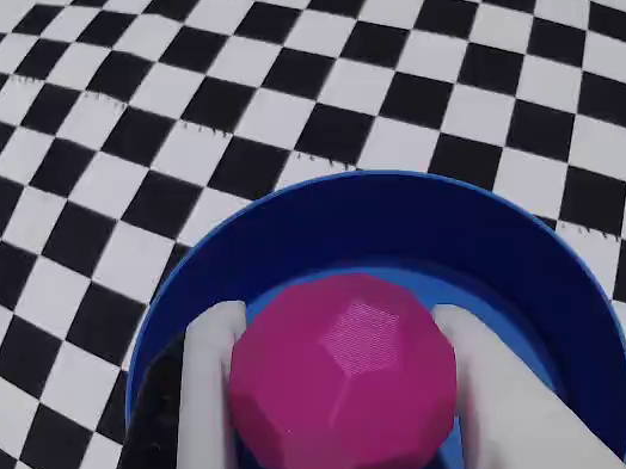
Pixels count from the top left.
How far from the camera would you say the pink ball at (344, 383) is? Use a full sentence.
Relative to the camera, the pink ball at (344, 383) sits at a depth of 3.2 in.
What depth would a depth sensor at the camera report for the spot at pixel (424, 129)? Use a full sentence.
The z-distance from the camera to the spot at pixel (424, 129) is 7.7 in.
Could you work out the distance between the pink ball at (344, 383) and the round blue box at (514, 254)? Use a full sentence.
Between the pink ball at (344, 383) and the round blue box at (514, 254), the distance is 3.0 in.
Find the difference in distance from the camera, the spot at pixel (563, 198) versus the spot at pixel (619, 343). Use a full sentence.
With the spot at pixel (619, 343) set to zero depth, the spot at pixel (563, 198) sits at 2.5 in.
